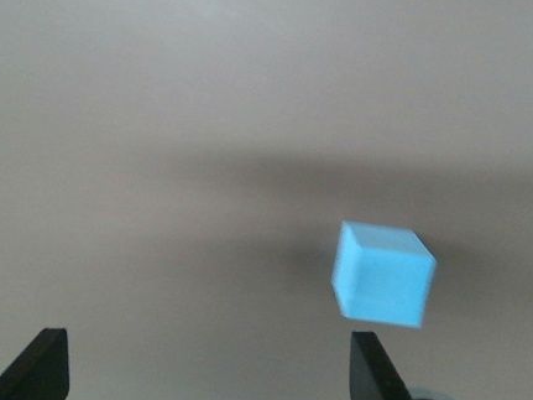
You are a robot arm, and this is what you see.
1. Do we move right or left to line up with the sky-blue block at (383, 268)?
Right.
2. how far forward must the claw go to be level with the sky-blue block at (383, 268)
~21.6 cm.
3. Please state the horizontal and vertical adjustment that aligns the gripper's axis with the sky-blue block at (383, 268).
12.4 cm to the right, then 4.4 cm down.
